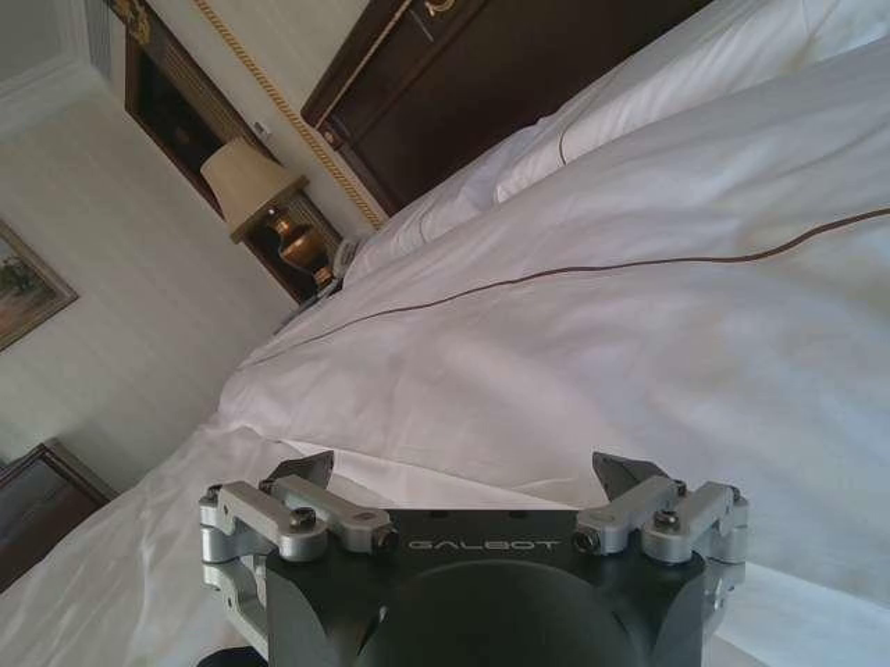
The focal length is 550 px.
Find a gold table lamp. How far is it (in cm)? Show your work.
Position in the image: (255, 188)
Endpoints: (201, 166), (325, 245)
Size in the image = √((325 − 201)² + (245 − 166)²) = 147 px
Physical size ≈ 60.4 cm
Distance from the camera = focal length × physical size ÷ size in the image = 550 × 60.4 ÷ 147 = 226.0 cm
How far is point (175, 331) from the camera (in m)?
3.32
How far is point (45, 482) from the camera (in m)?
2.53
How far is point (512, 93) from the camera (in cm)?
140.4
